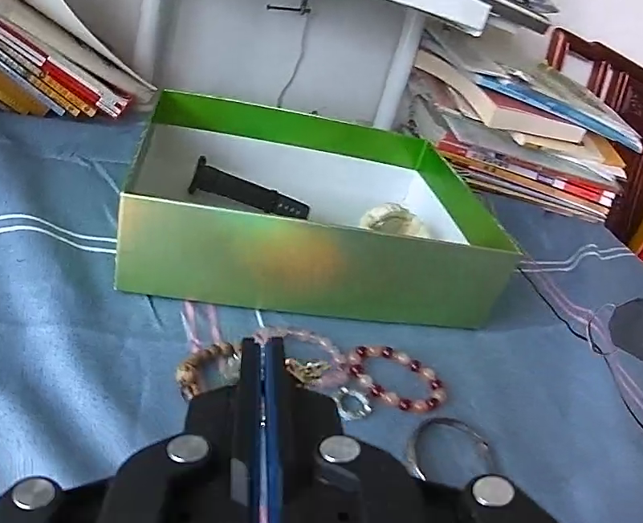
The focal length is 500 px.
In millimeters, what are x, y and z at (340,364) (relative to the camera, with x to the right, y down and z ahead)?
(13, 64, 304)

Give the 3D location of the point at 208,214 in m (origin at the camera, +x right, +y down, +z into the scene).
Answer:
(-0.064, -0.026, 0.274)

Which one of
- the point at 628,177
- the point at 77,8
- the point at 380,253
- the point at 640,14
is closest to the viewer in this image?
the point at 380,253

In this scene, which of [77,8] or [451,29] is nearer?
[77,8]

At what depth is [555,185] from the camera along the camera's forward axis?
62.6 centimetres

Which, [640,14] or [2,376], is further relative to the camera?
[640,14]

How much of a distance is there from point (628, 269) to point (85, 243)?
2.072 feet

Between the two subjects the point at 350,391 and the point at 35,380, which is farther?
the point at 350,391

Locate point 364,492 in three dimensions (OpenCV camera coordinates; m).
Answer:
(0.007, 0.035, 0.070)

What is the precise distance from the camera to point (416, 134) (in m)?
0.682

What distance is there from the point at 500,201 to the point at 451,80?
0.163m

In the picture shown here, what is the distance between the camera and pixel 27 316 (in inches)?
9.98

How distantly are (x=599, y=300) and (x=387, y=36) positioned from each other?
46.3 cm

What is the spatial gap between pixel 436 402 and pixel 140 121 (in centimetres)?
41.9

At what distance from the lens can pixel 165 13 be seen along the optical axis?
1.873ft

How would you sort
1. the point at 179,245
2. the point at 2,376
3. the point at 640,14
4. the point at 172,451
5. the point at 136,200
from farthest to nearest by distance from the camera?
the point at 640,14, the point at 179,245, the point at 136,200, the point at 2,376, the point at 172,451

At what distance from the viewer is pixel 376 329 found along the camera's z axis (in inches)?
13.57

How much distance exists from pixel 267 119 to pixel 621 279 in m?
0.462

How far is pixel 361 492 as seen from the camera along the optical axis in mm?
71

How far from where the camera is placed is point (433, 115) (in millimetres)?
612

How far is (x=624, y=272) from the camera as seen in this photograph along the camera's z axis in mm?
554

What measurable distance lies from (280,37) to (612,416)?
60.6cm

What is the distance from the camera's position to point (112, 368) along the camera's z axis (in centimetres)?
24.9
